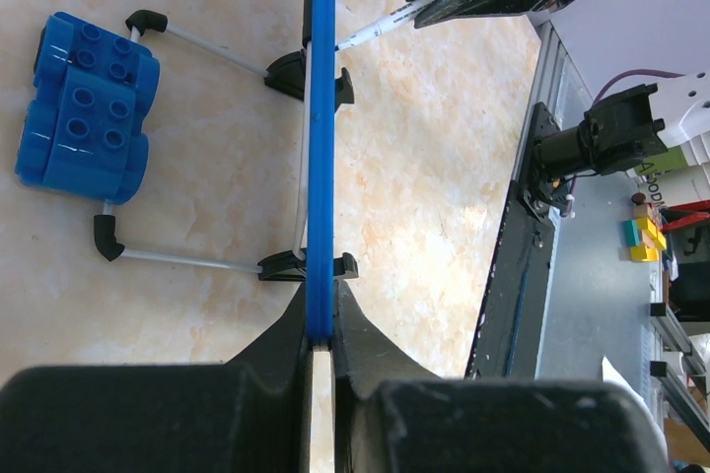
Distance from the jaw tips to the marker along the approach axis? Give it in metres. Approximately 0.204 metres.
Sideways distance, fingertips to the blue block at column 82, row 153? Give it in metres. 0.116 metres to the left.
By how much, and which way, is the marker off to the side of the gripper? Give it in metres. 0.034 metres to the right.
How far ahead of the fingertips, in the direction they point, is the blue block at column 82, row 153? Give it in metres. Approximately 0.080 metres.
